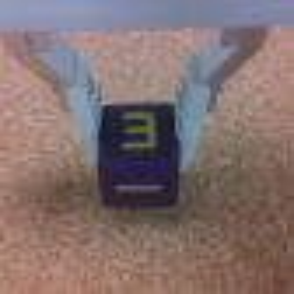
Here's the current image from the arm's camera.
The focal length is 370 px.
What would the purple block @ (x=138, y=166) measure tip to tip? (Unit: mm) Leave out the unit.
47

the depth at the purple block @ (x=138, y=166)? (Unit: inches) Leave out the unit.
6

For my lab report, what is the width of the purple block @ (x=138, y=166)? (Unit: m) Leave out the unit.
0.03

